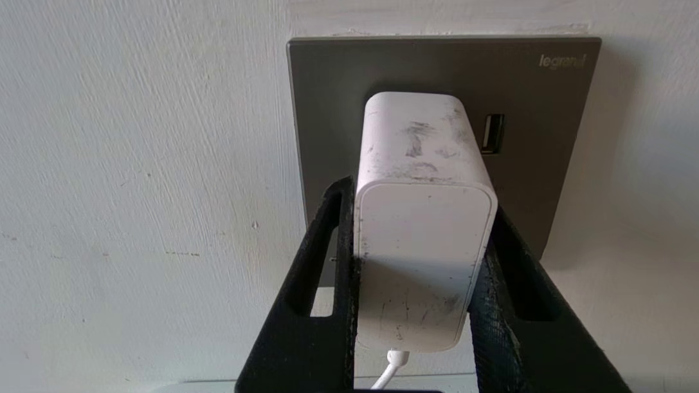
The white adapter seen at <425, 244> or the dark grey wall socket seen at <557, 167>, farther from camera? dark grey wall socket
For this image, is the camera closer to the spot at pixel <525, 350> or not, when compared with the spot at pixel <406, 125>? Write 1 for yes and 0 for no. 1
What's the spatial distance between the dark grey wall socket seen at <557, 167> and the white adapter seen at <425, 244>? Report lengths in cm. Round it. Digits only. 7
